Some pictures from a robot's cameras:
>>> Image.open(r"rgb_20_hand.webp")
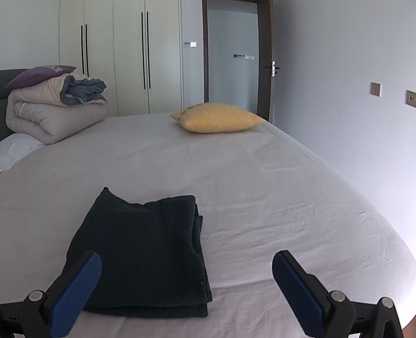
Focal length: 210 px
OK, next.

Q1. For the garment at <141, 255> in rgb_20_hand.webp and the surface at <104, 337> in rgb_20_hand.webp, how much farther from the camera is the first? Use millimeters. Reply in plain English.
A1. Looks like 114 mm.

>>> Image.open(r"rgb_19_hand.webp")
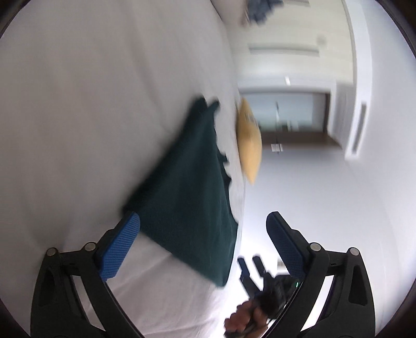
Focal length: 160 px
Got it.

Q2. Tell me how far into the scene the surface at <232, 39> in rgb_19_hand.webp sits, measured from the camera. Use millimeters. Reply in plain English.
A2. It's 1602 mm away.

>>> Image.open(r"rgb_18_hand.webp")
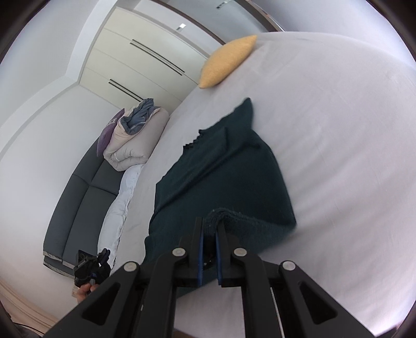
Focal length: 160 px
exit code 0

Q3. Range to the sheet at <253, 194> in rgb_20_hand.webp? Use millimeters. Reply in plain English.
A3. 522 mm from the camera.

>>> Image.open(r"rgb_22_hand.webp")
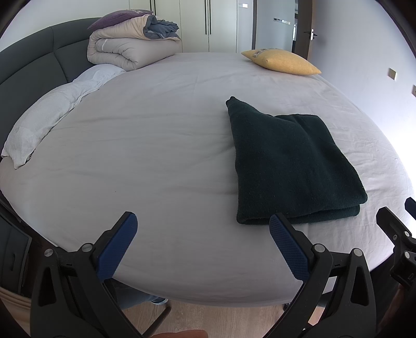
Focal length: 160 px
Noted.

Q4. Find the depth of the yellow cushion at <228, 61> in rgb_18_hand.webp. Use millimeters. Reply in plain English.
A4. Estimated at 634 mm.

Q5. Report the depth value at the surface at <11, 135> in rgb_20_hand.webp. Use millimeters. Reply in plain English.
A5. Approximately 1017 mm.

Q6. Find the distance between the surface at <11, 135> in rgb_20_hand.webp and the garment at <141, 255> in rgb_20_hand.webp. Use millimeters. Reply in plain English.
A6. It's about 1593 mm.

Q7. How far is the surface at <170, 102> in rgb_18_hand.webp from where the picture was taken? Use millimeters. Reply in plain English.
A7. About 2371 mm.

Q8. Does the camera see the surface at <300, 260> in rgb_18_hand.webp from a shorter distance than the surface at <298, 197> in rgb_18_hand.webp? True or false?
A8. True.

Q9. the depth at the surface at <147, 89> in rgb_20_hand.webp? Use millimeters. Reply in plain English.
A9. The camera is 2394 mm from the surface at <147, 89> in rgb_20_hand.webp.

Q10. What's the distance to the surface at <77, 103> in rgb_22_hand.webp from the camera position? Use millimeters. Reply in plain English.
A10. Maybe 318 mm.

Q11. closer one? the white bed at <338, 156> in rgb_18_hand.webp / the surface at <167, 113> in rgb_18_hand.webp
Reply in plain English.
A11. The white bed at <338, 156> in rgb_18_hand.webp, I think.

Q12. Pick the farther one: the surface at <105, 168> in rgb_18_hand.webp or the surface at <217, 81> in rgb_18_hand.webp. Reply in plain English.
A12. I think the surface at <105, 168> in rgb_18_hand.webp.

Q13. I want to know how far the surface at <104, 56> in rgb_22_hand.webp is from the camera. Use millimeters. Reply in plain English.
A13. Depth: 571 mm.

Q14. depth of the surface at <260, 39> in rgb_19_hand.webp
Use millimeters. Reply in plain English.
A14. It's roughly 1496 mm from the lens.

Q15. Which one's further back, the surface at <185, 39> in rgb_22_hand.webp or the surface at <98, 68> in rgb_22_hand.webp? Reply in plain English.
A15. the surface at <185, 39> in rgb_22_hand.webp

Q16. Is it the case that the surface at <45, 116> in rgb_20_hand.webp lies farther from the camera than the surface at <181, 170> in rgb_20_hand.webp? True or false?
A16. True.

